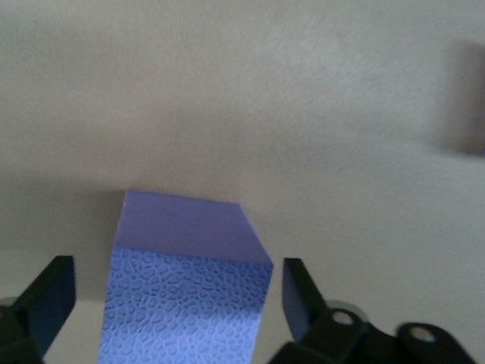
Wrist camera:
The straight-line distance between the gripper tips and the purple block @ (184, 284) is 3.4 cm.
